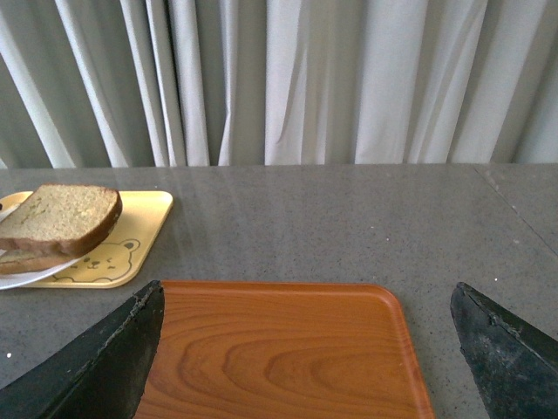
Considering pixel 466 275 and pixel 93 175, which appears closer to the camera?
pixel 466 275

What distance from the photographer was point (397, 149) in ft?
2.216

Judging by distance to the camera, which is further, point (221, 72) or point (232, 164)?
point (232, 164)

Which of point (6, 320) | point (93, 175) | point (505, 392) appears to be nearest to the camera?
point (505, 392)

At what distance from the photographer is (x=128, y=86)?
2.136ft

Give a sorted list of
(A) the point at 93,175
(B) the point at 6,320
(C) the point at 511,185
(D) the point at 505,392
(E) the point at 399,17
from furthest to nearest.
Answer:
(A) the point at 93,175, (C) the point at 511,185, (E) the point at 399,17, (B) the point at 6,320, (D) the point at 505,392

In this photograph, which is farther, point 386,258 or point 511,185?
point 511,185

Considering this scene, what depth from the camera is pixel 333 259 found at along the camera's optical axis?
0.471 meters

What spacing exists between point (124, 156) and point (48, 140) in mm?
151

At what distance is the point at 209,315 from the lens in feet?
1.285

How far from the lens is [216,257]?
0.481m

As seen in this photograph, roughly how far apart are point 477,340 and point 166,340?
34.2cm

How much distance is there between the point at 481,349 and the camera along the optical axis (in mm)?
86

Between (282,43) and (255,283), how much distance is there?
0.393 meters

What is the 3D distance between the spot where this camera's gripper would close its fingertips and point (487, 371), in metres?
0.049

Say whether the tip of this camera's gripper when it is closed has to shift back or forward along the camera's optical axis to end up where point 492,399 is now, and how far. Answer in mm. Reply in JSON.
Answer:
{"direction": "back", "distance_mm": 17}

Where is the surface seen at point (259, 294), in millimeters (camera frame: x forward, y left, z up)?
(417, 24, -97)

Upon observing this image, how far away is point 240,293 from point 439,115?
1.604ft

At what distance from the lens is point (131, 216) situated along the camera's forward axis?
1.856ft

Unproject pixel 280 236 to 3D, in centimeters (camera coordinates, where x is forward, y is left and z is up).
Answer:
(51.7, -0.1, -3.3)

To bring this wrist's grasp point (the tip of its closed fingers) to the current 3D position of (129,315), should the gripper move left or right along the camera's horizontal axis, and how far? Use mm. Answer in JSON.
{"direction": "left", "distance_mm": 43}

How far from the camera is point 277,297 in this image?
16.29 inches

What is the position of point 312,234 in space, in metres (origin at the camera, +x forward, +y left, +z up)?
(0.519, -0.049, -0.031)

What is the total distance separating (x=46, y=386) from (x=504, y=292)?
1.564ft

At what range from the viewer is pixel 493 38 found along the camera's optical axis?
0.569 m

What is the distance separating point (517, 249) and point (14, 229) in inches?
26.59

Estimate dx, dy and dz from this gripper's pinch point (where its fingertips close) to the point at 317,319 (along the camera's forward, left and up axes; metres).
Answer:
(0.285, -0.035, -0.094)
